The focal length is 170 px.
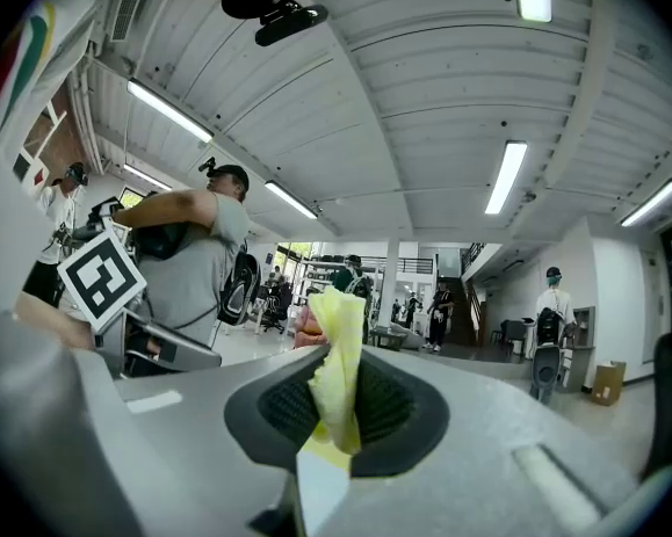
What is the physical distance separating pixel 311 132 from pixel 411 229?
249.4 centimetres

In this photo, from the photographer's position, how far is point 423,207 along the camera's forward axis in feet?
8.962

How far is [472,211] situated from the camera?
7.979 feet

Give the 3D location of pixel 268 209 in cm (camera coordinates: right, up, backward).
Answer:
(-158.9, 137.8, -384.6)

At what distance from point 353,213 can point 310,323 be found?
7.491ft

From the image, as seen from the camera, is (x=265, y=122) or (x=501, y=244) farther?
(x=501, y=244)

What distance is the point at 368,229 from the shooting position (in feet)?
13.227

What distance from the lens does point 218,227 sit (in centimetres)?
56.5

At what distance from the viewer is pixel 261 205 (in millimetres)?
3718

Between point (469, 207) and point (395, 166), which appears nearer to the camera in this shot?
point (395, 166)

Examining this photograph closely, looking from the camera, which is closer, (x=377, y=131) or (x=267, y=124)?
(x=377, y=131)

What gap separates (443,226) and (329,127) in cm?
289.7

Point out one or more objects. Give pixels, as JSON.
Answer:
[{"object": "cloth", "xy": [340, 361]}]

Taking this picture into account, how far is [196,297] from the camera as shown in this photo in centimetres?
52.7

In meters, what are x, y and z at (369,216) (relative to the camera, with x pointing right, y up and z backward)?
(0.682, 1.063, -3.420)

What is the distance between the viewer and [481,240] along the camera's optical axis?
2837 millimetres

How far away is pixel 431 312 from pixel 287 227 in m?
4.293

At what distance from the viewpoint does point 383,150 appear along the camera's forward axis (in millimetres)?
1614
